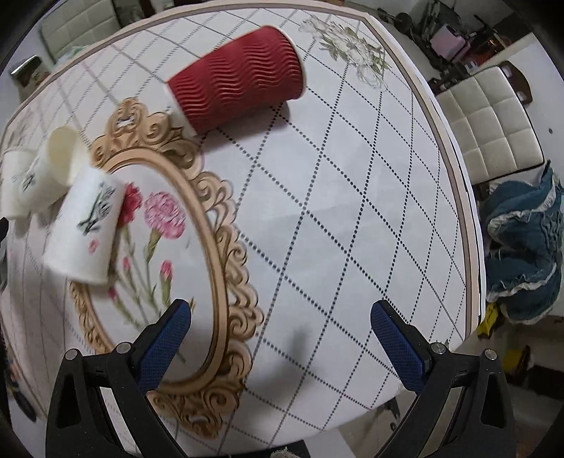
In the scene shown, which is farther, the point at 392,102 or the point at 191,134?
the point at 392,102

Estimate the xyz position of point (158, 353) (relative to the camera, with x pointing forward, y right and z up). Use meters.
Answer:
(0.072, -0.052, -0.048)

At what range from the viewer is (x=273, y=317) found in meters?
0.189

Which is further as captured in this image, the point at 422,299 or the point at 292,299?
the point at 422,299

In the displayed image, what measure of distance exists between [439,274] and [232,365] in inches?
10.55

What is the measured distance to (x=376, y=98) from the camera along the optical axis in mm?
224

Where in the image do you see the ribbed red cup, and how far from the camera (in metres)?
(240, 82), 0.133 metres

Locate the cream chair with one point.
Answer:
(490, 130)

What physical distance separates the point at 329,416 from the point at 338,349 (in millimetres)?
101

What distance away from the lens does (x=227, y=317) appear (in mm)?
182

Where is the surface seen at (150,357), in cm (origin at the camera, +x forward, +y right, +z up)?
(6.6, -5.1, -4.7)

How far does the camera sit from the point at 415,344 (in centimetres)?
6.8

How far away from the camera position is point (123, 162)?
17.0 cm

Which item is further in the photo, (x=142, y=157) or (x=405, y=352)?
(x=142, y=157)

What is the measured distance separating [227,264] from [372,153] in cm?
19.3

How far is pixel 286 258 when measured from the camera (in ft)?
0.635

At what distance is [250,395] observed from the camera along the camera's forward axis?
7.13 inches

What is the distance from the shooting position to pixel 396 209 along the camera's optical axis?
21.7 centimetres

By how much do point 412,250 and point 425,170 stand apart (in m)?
0.111
